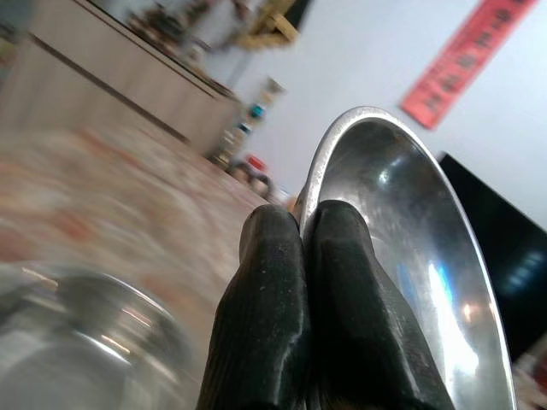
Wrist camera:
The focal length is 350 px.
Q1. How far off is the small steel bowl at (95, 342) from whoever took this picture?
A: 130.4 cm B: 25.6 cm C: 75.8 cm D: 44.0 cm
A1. B

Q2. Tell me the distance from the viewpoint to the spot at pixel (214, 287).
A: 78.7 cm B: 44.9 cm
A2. B

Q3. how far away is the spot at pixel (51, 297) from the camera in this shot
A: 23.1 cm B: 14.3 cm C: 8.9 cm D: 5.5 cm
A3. A

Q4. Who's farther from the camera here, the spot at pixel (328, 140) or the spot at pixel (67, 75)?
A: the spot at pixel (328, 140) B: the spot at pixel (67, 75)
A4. B

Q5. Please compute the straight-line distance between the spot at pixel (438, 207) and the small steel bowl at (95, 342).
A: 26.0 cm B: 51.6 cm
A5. A

